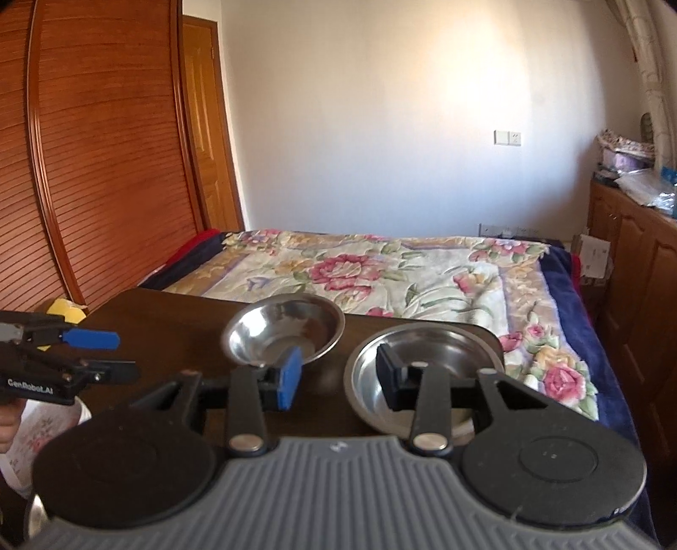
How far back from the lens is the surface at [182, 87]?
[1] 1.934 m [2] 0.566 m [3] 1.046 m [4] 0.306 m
[3]
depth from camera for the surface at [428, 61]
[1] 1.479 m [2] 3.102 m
[1]
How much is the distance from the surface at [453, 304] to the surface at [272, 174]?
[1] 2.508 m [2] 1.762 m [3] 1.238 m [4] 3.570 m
[2]
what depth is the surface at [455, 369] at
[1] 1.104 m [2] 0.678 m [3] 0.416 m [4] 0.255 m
[4]
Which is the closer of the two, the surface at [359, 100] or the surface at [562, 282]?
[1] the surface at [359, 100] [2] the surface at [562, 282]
[2]
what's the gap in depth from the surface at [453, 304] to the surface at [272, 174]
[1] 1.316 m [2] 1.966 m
[1]
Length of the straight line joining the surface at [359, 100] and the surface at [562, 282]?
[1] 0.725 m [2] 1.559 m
[2]
